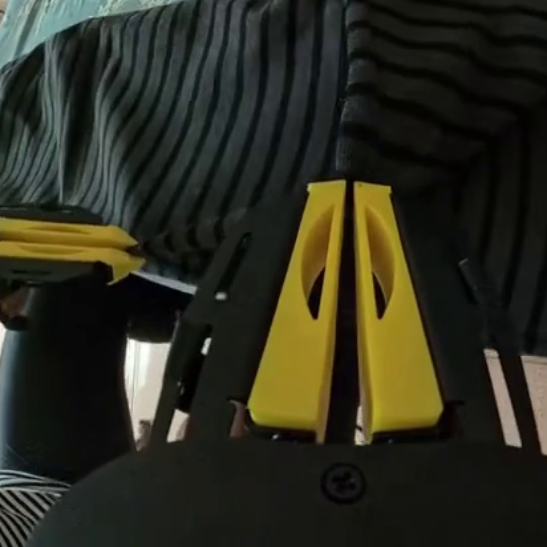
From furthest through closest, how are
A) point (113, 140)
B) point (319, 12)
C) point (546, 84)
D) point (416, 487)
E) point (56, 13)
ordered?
point (56, 13) > point (113, 140) > point (319, 12) > point (546, 84) > point (416, 487)

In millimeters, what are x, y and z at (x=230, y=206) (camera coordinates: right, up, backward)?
(-43, 64, -359)

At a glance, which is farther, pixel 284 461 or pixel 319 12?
pixel 319 12

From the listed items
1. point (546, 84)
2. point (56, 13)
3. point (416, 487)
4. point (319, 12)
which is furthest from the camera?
point (56, 13)

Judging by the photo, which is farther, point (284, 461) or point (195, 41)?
point (195, 41)

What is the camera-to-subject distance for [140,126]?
1.362 feet

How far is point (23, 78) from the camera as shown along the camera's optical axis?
51.9 cm

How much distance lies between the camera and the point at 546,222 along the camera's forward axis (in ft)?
0.768

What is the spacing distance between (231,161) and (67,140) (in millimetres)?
275

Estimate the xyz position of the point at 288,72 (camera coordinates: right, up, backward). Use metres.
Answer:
(0.010, 0.194, -0.328)

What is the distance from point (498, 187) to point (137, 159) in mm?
384

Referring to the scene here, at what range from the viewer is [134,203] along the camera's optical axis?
0.416 m

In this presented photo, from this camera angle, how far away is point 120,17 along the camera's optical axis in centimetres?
41.0

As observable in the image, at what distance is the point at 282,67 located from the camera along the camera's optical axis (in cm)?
33.1

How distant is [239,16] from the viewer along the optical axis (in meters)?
0.347

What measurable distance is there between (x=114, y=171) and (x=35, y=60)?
323mm

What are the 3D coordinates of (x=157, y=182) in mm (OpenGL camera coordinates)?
(-133, 97, -404)

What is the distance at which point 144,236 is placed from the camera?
1.322ft

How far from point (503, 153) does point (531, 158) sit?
0.078 feet

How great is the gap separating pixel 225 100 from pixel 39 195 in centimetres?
33.7

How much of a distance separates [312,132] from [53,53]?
0.437 meters

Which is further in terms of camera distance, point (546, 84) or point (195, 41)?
point (195, 41)

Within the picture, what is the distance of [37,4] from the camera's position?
2.127 feet
